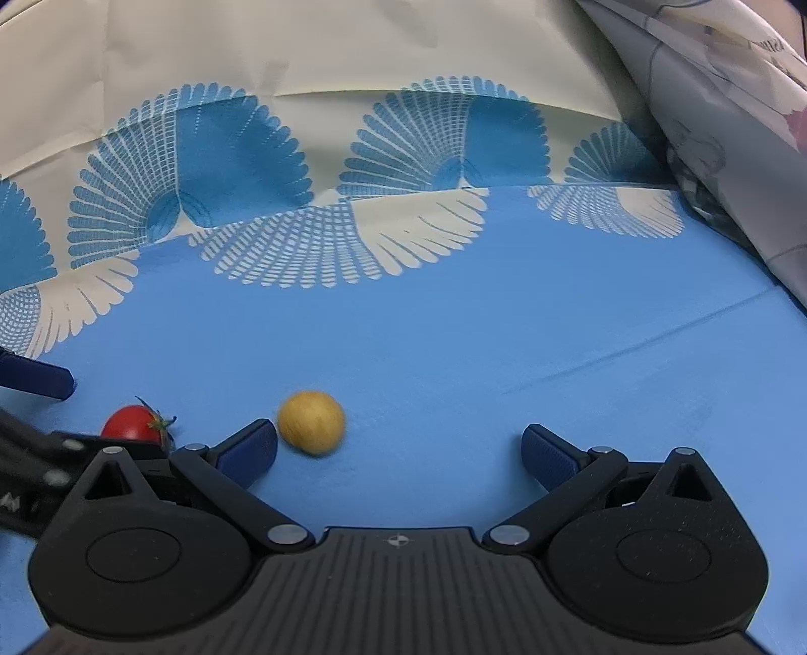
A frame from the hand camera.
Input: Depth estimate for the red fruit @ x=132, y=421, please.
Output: 12.1 centimeters
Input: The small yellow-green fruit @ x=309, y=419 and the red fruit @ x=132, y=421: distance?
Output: 7.5 centimeters
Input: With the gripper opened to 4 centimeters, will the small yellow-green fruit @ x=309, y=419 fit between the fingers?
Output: yes
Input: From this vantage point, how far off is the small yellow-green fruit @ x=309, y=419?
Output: 14.0 centimeters
